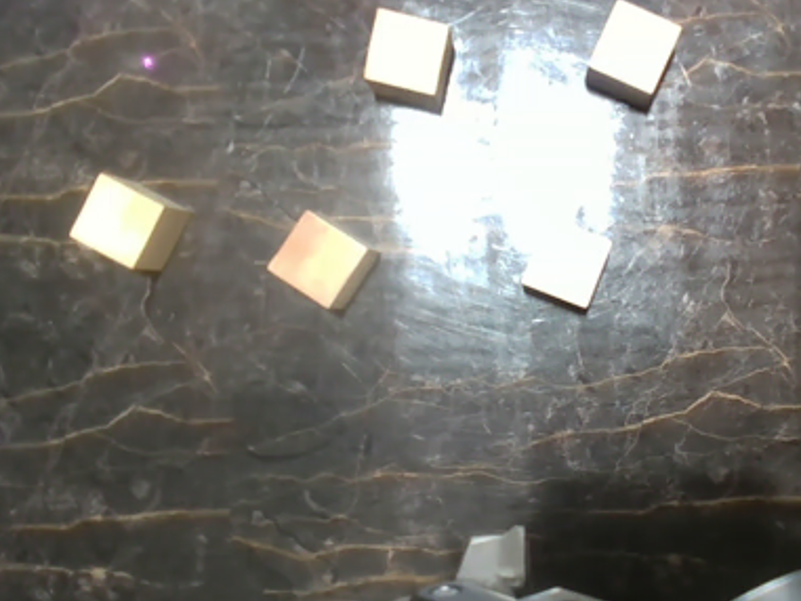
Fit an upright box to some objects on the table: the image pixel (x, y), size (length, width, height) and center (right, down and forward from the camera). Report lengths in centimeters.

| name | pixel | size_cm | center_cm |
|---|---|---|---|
| wooden cube | [631, 55] | [3.4, 3.0, 3.0] | [9.8, -10.3, 39.9] |
| wooden cube | [408, 59] | [3.4, 3.2, 2.9] | [0.6, -10.0, 41.3] |
| wooden cube | [125, 221] | [3.4, 3.2, 3.1] | [-11.1, -3.3, 42.9] |
| wooden cube | [322, 263] | [3.4, 3.1, 3.0] | [-3.0, -1.6, 41.8] |

